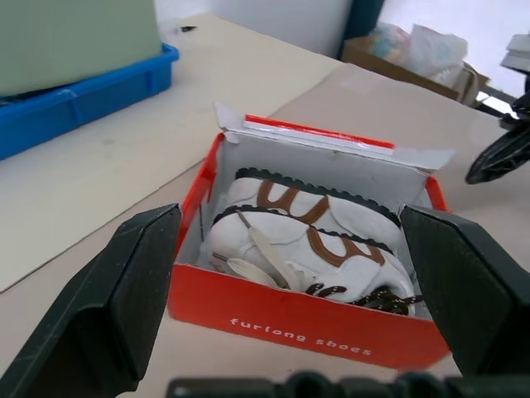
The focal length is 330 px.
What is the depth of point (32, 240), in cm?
29.5
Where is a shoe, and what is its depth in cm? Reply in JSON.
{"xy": [275, 250], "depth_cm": 23.7}
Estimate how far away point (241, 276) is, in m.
0.228
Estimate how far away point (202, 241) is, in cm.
29.1
